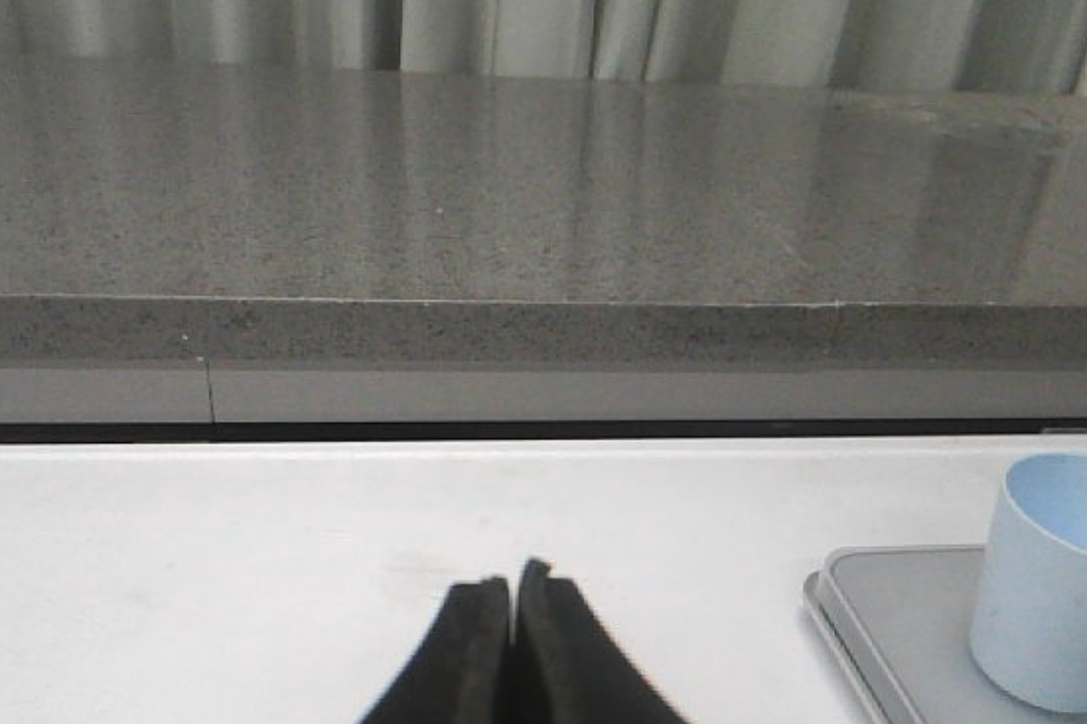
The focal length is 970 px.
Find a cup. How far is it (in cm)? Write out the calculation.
Pixel: (1054, 636)
Edge pixels: (1055, 454), (1055, 711)
Apparent size = 711 − 454 = 257 px
Real size ≈ 10.0 cm
Depth = focal length × real size / apparent size = 970 × 10.0 / 257 = 37.7 cm
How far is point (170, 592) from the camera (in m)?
0.47
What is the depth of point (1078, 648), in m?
0.36
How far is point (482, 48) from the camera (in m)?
1.11
